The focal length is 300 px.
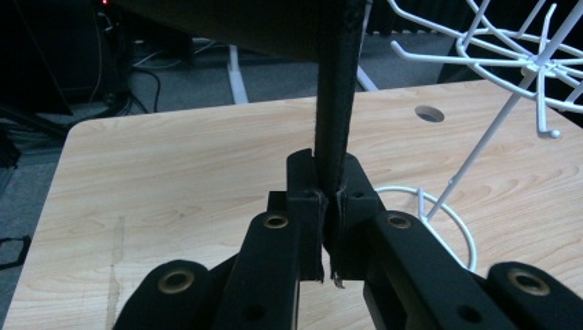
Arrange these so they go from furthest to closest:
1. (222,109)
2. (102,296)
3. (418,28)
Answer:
(418,28) → (222,109) → (102,296)

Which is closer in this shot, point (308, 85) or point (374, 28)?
point (308, 85)

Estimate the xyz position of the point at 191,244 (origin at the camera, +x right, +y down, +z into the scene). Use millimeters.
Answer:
(-99, 80, 298)

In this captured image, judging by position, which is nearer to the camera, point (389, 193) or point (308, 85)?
point (389, 193)

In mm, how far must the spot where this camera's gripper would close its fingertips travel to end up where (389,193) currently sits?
280

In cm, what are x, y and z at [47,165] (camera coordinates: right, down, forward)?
(-89.7, 0.4, 109.0)

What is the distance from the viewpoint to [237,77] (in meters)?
1.595

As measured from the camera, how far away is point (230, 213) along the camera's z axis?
1.074 feet

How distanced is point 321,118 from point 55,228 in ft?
1.112

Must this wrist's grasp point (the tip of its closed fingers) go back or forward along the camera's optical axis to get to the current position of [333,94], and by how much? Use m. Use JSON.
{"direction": "back", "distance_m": 0.044}

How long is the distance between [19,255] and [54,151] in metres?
0.442

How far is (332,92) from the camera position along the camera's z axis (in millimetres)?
68

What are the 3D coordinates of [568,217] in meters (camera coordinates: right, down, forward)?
(0.342, 0.066, 0.363)

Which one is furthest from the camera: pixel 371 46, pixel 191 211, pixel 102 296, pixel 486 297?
pixel 371 46

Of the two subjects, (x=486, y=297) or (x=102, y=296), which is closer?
(x=486, y=297)

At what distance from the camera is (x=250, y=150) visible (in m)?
0.401

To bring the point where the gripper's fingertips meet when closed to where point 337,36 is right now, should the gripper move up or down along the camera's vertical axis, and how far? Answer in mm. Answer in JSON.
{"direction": "up", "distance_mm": 33}

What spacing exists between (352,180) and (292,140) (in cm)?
33.8

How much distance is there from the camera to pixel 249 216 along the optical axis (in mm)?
326

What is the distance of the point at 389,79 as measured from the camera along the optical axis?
180.2cm

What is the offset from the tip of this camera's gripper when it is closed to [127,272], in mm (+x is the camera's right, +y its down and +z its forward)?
(-160, 93, 159)

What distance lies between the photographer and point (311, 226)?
0.266 ft

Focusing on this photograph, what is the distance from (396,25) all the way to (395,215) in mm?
2504

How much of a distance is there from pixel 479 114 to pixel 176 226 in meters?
0.511

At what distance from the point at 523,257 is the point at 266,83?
148.5cm

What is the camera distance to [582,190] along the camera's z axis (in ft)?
1.314

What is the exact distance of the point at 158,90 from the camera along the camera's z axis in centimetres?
151.1
